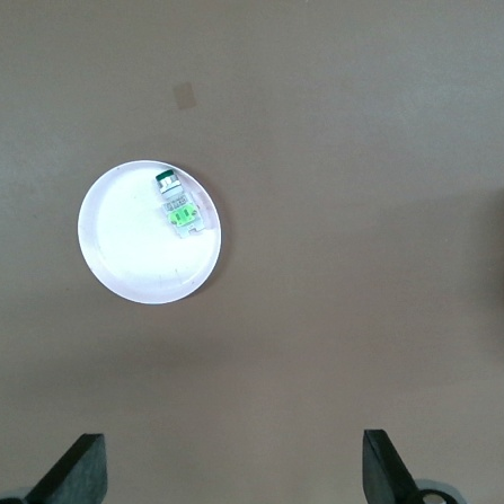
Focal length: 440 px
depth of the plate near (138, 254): 58 centimeters
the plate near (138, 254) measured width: 18 centimeters
